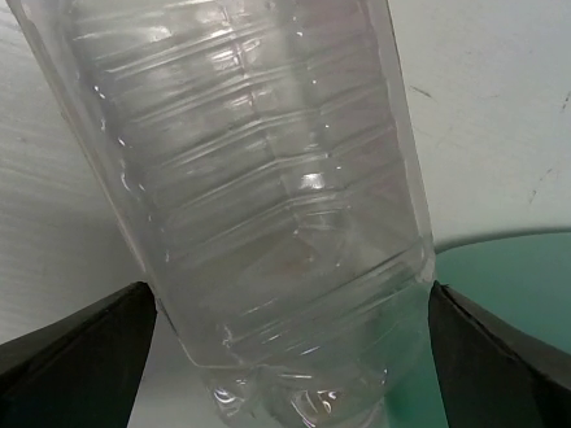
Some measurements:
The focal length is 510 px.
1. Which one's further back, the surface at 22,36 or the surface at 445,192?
The surface at 445,192.
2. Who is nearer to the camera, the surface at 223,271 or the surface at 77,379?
The surface at 77,379.
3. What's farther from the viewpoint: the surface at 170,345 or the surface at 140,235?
The surface at 170,345.
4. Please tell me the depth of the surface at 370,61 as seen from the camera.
0.190 meters.
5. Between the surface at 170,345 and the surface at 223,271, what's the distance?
0.049 meters.
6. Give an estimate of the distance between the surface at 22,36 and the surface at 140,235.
0.072 meters.
